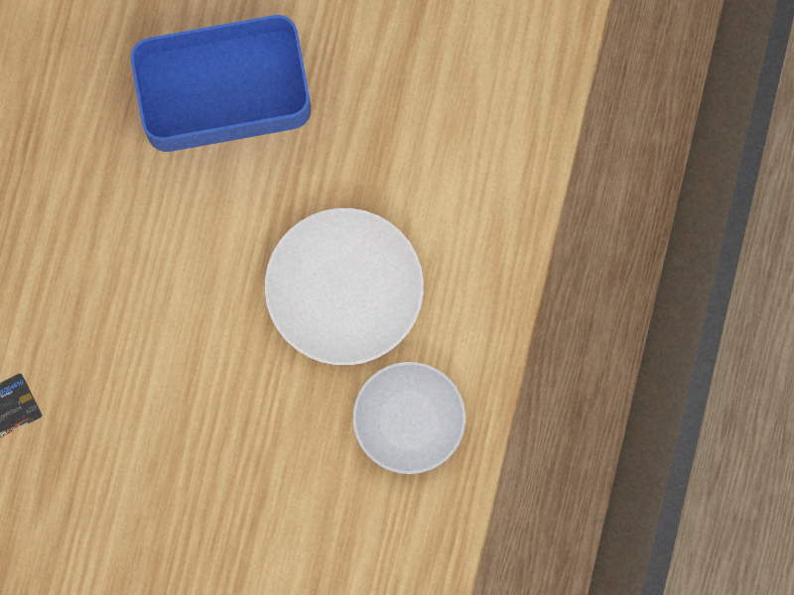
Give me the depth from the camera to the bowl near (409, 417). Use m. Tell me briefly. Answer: It's roughly 3.32m from the lens.
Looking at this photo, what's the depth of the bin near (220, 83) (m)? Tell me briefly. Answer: Its depth is about 3.37m.
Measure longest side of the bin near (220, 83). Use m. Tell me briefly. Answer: 0.19m or so.
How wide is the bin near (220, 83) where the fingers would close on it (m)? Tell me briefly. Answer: My estimate is 0.12m.
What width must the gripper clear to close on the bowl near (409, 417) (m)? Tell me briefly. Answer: That'd be about 0.12m.
